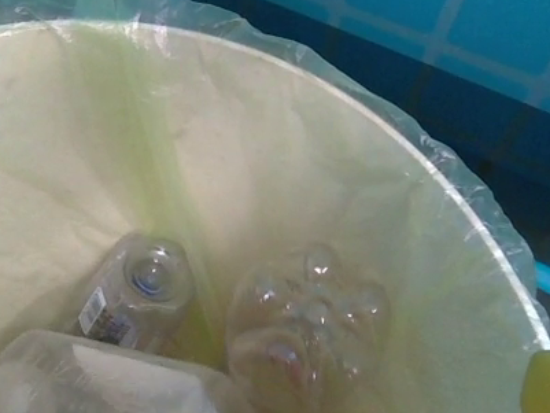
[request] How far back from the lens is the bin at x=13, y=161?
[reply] 0.224 meters
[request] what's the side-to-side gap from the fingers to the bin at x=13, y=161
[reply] 0.100 meters to the left
